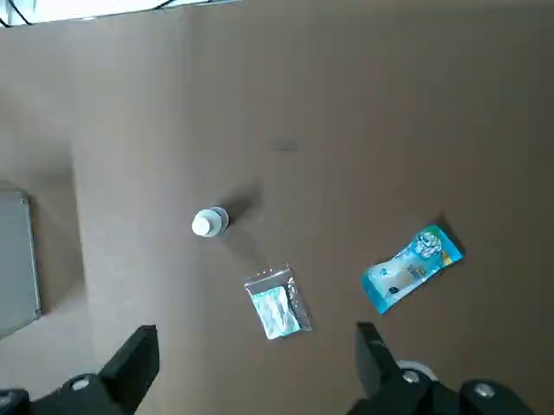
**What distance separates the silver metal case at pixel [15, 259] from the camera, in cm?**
58.6 cm

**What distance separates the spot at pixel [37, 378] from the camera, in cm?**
66.1 cm

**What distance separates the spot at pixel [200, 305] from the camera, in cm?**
62.1 cm

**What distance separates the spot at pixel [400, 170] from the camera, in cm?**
57.1 cm

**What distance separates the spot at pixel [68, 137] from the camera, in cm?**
61.4 cm

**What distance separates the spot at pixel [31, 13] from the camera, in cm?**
62.2 cm

